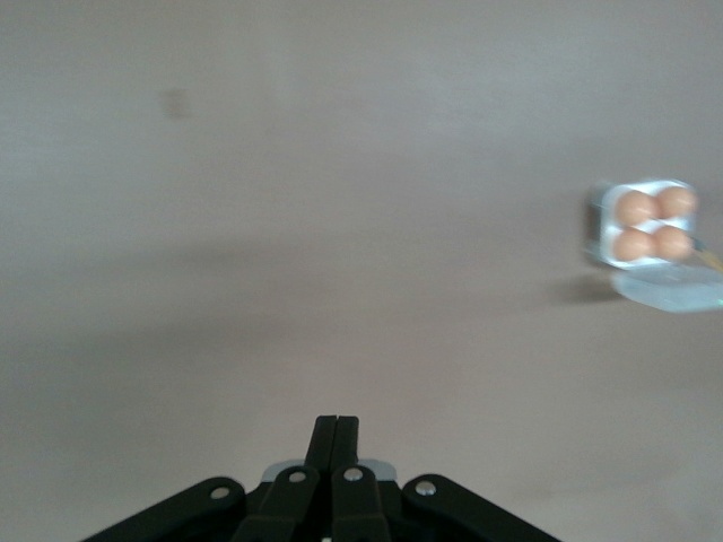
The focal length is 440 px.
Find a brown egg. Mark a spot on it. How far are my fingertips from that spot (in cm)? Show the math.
Where the fingertips would meet: at (337, 441), depth: about 16.4 cm
Brown egg: at (636, 208), depth: about 50.4 cm
Ahead = object depth - fingertip depth = 50.4 - 16.4 = 34.0 cm
Right of the fingertips: about 32.5 cm
Down from the fingertips: about -14.1 cm
Straight-line distance = sqrt(ahead^2 + right^2 + down^2) = sqrt(34.0^2 + 32.5^2 + (-14.1)^2) = 49.1 cm
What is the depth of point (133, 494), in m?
0.58
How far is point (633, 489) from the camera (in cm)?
65.1
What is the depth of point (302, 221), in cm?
51.0
